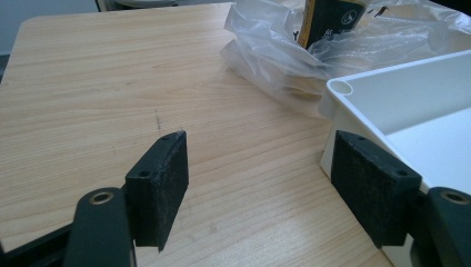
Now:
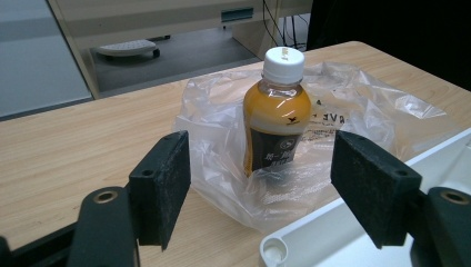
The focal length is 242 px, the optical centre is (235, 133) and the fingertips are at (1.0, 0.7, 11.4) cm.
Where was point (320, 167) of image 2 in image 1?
[384, 38]
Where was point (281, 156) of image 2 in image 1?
[340, 33]
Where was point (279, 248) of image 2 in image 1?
[345, 87]
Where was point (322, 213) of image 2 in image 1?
[391, 69]
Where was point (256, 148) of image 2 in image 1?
[315, 22]
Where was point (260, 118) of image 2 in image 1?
out of view
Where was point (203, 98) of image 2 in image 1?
out of view
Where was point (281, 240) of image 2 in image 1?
[346, 83]
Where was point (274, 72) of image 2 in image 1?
out of view
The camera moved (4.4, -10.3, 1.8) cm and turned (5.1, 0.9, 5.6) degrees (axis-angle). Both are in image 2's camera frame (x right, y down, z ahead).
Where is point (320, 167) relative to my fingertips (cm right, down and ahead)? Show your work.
In image 1: (384, 38)
Lens distortion: small
Corrected for the turn = (384, 38) rotated by (-5.1, -0.9, -5.6) degrees = (366, 50)
Shift in y = 50 - 167 = -117 px
Pixels from centre = 50 - 133 = -83 px
Depth = (focal length * move down - pixels from centre * move ahead) / shift = (242 * (-10.3) - (-83) * 1.8) / (-117) = (-2492.6 - (-149.4)) / (-117) = -2343.2 / (-117) = 20.0 cm
Right of the camera = (x - centre x) * depth / focal length = (320 - 235) * 20.0 / 242 = 7.0 cm
Down from the camera = (y - centre y) * depth / focal length = (167 - 133) * 20.0 / 242 = 2.8 cm
Offset = (right, down, depth) - fingertips = (7.0, 2.8, 20.0) - (1.0, 0.7, 11.4) = (6.0, 2.1, 8.6) cm
Between the fingers? no
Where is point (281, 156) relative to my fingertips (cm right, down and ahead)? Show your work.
In image 1: (340, 33)
Lens distortion: small
Corrected for the turn = (340, 33) rotated by (-5.1, -0.9, -5.6) degrees = (323, 49)
Shift in y = 49 - 156 = -107 px
Pixels from centre = 49 - 133 = -84 px
Depth = (focal length * move down - pixels from centre * move ahead) / shift = (242 * (-10.3) - (-84) * 1.8) / (-107) = (-2492.6 - (-151.2)) / (-107) = -2341.4 / (-107) = 21.9 cm
Right of the camera = (x - centre x) * depth / focal length = (281 - 235) * 21.9 / 242 = 4.2 cm
Down from the camera = (y - centre y) * depth / focal length = (156 - 133) * 21.9 / 242 = 2.1 cm
Offset = (right, down, depth) - fingertips = (4.2, 2.1, 21.9) - (1.0, 0.7, 11.4) = (3.2, 1.4, 10.5) cm
Between the fingers? no
